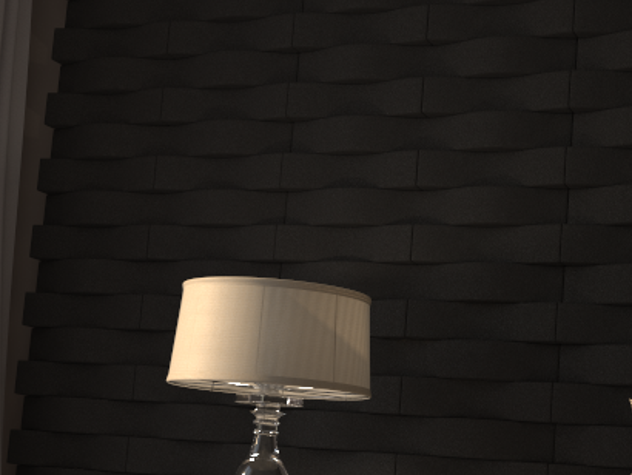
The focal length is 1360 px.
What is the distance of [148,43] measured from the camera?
4015 mm

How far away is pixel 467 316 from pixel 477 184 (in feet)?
1.14

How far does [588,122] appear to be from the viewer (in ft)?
11.2

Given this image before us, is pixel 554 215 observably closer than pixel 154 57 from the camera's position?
Yes

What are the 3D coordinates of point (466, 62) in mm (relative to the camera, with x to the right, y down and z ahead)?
(398, -460, 3580)

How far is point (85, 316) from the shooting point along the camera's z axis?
3.96 m

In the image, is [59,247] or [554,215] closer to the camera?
[554,215]

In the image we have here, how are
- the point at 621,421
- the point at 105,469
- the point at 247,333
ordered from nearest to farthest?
the point at 247,333 < the point at 621,421 < the point at 105,469

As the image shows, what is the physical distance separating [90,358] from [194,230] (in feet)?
1.55

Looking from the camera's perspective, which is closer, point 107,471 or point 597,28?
point 597,28

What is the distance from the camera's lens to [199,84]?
3.92 meters

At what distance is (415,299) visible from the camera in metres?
3.50

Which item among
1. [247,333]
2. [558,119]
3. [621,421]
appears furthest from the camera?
[558,119]

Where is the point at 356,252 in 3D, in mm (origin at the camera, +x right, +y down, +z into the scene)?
(111, 40, 3631)

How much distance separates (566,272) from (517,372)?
28 cm

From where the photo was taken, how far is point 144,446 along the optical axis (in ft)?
12.3

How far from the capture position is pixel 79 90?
4.10m

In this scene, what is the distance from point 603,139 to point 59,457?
177cm

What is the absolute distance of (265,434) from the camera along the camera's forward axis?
120 inches

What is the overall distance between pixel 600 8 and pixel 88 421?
1.80 m

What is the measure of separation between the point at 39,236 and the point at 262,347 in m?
1.36

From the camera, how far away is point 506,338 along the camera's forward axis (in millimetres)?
3400

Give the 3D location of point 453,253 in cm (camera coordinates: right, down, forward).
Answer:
(36, 4, 350)
